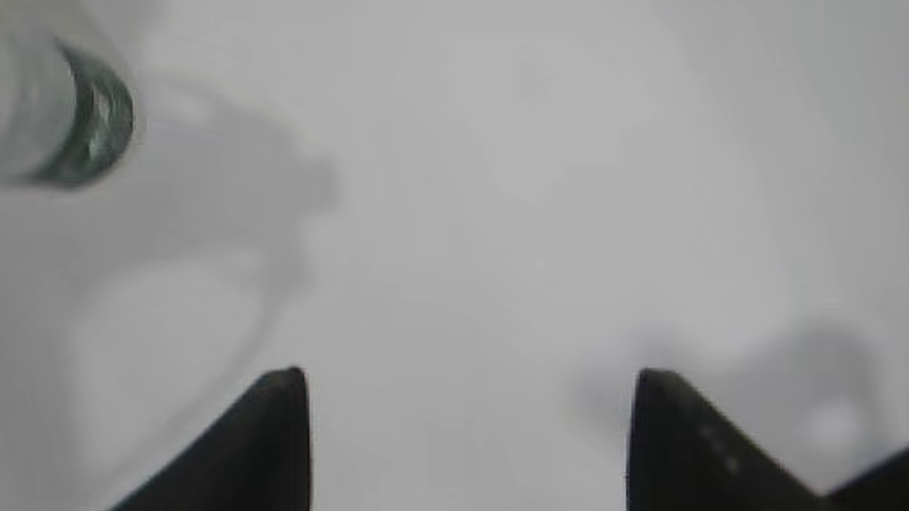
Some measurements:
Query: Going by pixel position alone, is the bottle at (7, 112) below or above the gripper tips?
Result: above
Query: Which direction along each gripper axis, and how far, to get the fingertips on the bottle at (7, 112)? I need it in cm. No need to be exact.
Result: 14 left / 0 up / 16 forward
